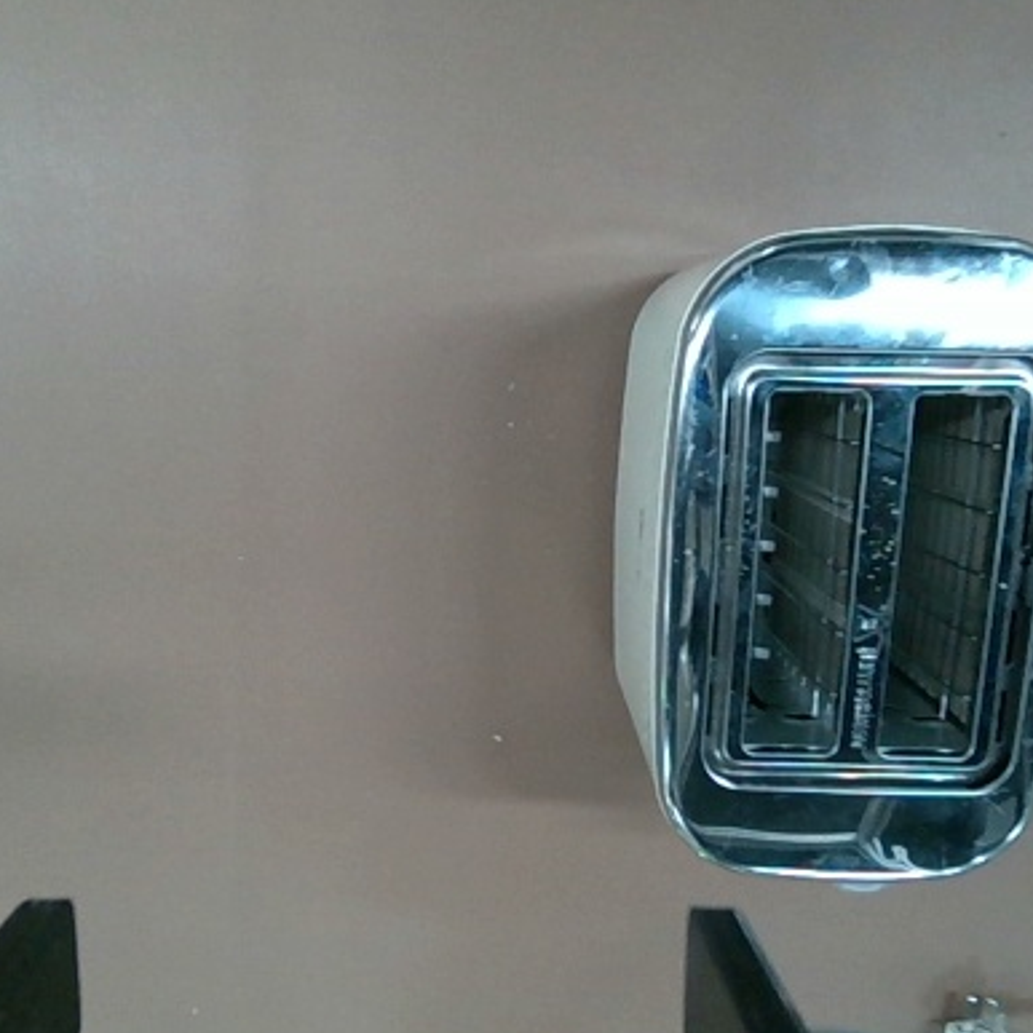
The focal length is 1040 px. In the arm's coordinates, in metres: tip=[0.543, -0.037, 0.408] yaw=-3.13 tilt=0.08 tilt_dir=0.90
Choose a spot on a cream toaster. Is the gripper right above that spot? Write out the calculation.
Cream toaster: pixel (857, 579)
Spot straight below the gripper: (469, 528)
Offset right in the image ≈ 0.149 m
Offset up in the image ≈ 0.008 m (measured parallel to the ground, though from here the point appears below the landing spot)
Image right, in the arm's axes = (cos(yaw), sin(yaw)) = (cos(-3.13), sin(-3.13)) = (-1.000, -0.012)
Image up, in the arm's axes = (-sin(yaw), cos(yaw)) = (0.012, -1.000)
Move = offset right · image right + offset up · image up = 0.149 · (-1.000, -0.012) + 0.008 · (0.012, -1.000) = (-0.149, -0.010) m
Goal = tip + move = (0.543, -0.037) + (-0.149, -0.010) = (0.394, -0.047) m
Distance to move = √((-0.149)² + (-0.010)²) = 0.149 m
Lined up (within 0.02 m)? 0.149 ≥ 0.02, so no
